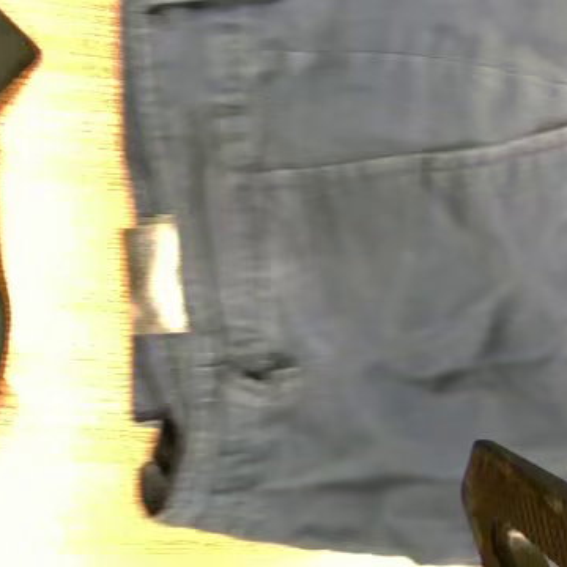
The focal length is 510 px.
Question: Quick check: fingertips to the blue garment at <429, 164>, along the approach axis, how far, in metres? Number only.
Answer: 0.161

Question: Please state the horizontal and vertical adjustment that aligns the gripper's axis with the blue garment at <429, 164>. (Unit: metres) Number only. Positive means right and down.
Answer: +0.095, -0.019

